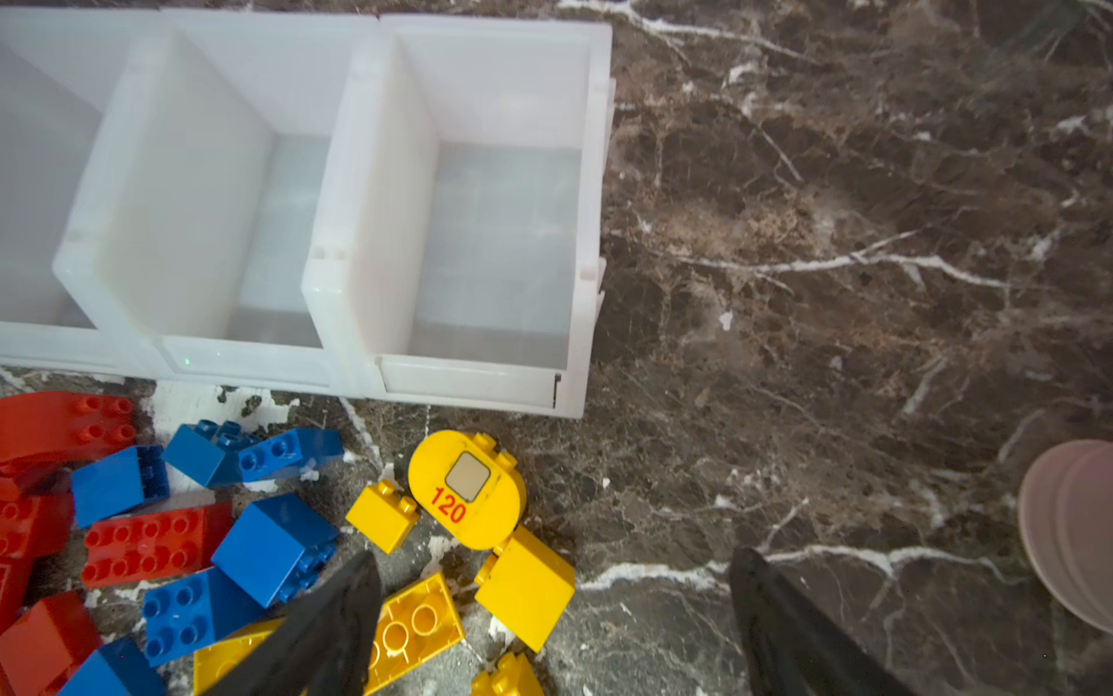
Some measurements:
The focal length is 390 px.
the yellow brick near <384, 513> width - 1.3 in
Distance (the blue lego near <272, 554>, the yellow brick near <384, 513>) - 2.1 in
